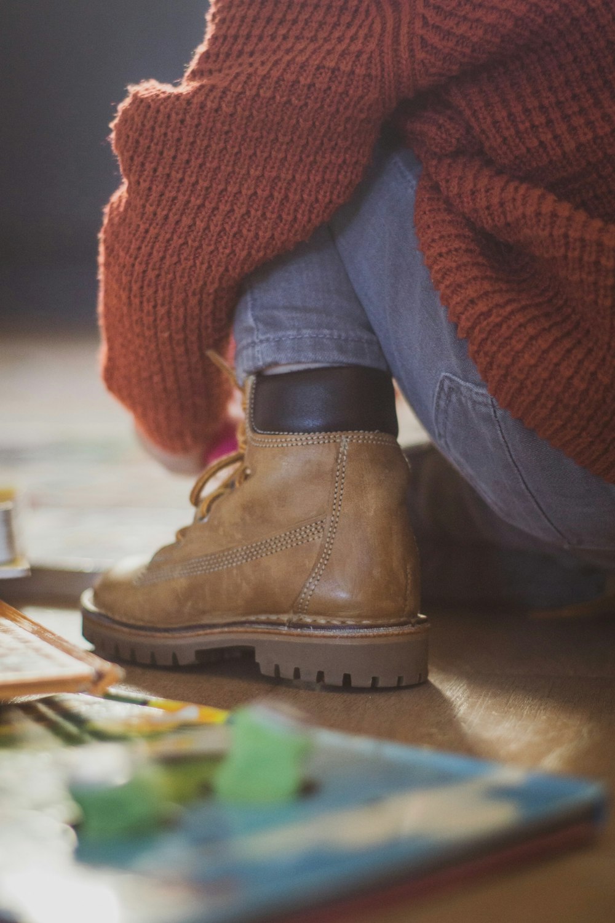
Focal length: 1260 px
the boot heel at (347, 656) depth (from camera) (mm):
741
